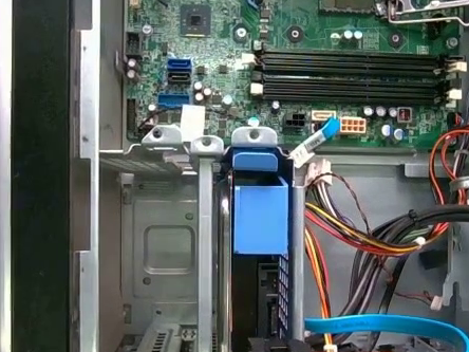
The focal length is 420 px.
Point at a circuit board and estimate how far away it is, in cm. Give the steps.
Position in the image: (193, 12)
Endpoints: (126, 40), (457, 44)
Apparent span = √((457 - 126)² + (44 - 40)²) = 331 px
True span ≈ 24.2 cm
Distance from the camera = focal length · true span / apparent span = 420 · 24.2 / 331 = 30.7 cm
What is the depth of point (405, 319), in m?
0.193
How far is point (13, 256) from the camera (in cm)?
13.7
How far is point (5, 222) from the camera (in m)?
0.137
